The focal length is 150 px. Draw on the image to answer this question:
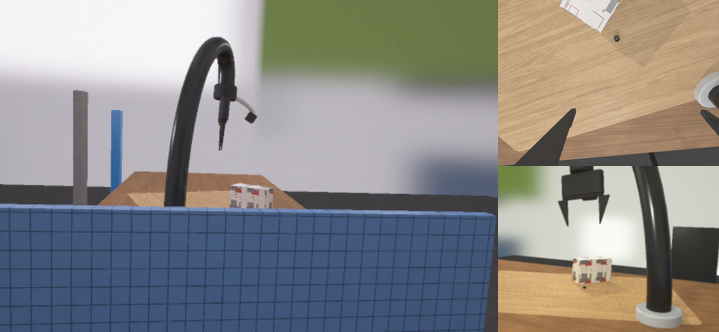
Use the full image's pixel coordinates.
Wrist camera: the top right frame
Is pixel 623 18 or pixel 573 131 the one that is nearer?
pixel 623 18

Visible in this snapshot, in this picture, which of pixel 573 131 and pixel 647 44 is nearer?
pixel 647 44

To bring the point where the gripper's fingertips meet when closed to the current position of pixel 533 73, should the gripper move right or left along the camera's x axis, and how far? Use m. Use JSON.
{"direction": "left", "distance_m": 0.171}

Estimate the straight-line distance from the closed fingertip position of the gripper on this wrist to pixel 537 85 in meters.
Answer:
0.255

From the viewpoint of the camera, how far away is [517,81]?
0.973 ft

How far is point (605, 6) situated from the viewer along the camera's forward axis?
169 mm

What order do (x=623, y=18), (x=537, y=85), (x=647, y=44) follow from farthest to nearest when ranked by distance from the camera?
(x=537, y=85), (x=647, y=44), (x=623, y=18)

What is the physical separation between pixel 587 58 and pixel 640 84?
0.422 feet

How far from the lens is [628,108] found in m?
0.357

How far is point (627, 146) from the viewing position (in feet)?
1.429

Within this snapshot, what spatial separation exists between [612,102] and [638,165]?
172.6 centimetres

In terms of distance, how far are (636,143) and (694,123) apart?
0.558 ft

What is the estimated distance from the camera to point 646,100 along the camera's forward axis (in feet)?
1.138

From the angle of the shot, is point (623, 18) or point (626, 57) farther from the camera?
point (626, 57)

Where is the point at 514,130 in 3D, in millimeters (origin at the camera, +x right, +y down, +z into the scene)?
(-235, 119, 367)

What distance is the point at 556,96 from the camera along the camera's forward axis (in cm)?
32.3

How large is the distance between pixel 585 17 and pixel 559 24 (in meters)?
0.094

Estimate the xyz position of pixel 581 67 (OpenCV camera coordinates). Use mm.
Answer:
(-54, -31, 290)

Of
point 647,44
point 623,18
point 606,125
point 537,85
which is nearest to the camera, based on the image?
point 623,18

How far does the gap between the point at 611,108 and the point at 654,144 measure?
19.7cm

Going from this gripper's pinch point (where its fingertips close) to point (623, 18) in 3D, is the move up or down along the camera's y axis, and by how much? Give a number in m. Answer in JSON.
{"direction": "up", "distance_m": 0.130}

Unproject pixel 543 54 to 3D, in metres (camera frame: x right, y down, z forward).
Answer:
(-0.121, -0.053, 0.271)

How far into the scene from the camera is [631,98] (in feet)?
1.117

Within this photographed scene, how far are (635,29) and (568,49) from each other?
4.95 inches

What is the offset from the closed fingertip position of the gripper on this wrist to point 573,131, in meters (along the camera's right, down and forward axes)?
(-0.115, 0.104, 0.268)

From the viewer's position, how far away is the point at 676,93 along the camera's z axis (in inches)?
13.51

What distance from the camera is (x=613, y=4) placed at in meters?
0.168
